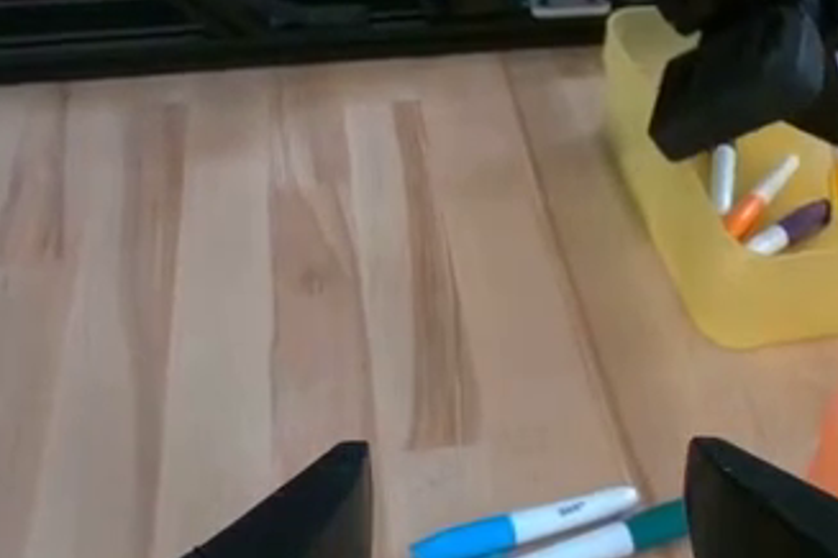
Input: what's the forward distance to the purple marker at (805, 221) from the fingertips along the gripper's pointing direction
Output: 31.8 cm
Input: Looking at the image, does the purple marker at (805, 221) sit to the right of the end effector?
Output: yes
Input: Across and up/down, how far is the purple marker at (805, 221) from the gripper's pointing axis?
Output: 16.0 cm right / 3.3 cm down
